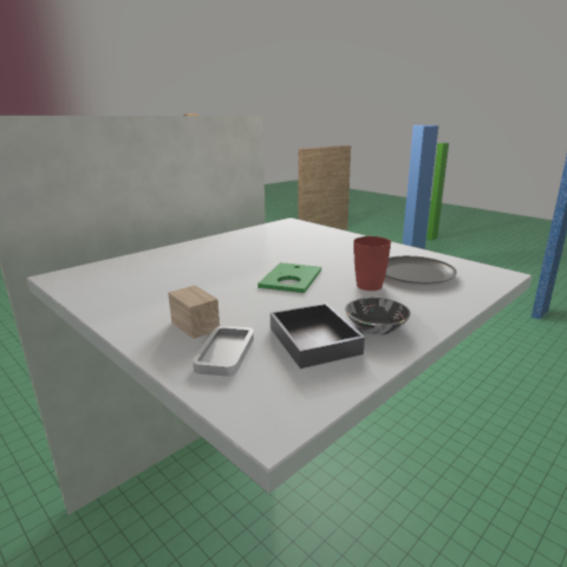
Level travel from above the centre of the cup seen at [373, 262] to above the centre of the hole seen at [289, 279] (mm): 155 millimetres
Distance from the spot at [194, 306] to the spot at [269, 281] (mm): 225 millimetres
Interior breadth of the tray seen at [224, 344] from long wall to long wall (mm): 46 millimetres
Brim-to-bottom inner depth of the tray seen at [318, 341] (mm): 24 millimetres
